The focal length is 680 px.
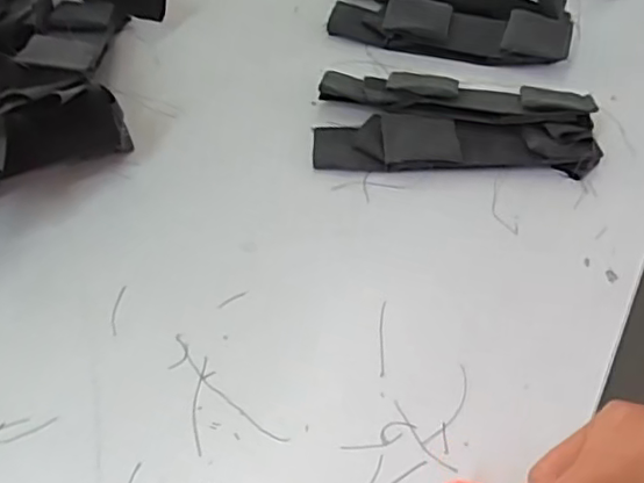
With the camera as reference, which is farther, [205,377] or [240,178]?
[240,178]

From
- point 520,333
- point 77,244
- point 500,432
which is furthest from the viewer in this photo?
point 77,244

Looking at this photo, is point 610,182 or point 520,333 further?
point 610,182

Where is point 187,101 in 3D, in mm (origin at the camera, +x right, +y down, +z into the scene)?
(-105, -110, 531)

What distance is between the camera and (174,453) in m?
0.353

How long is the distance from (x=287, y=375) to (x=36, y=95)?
0.242 meters

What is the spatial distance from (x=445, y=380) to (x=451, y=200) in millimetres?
132

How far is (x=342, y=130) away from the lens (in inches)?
19.86

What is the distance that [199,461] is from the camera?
0.350 m

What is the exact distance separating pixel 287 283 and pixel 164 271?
0.079 metres

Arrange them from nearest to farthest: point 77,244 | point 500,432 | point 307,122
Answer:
point 500,432, point 77,244, point 307,122

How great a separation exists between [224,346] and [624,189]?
0.951ft

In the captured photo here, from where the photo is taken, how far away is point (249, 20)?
609 mm

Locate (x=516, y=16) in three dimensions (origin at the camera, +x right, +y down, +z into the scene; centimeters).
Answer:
(15.9, -18.4, 55.4)

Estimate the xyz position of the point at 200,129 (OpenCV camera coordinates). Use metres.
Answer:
(-0.092, -0.085, 0.513)

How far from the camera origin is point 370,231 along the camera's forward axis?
17.61 inches

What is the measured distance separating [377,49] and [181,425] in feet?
1.154

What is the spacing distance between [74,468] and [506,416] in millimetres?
228

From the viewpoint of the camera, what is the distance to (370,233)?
1.463 feet

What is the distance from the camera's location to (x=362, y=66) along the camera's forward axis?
0.555 meters

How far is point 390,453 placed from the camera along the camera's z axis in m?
0.354

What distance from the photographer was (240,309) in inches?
15.96

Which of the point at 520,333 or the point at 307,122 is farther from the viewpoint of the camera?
the point at 307,122
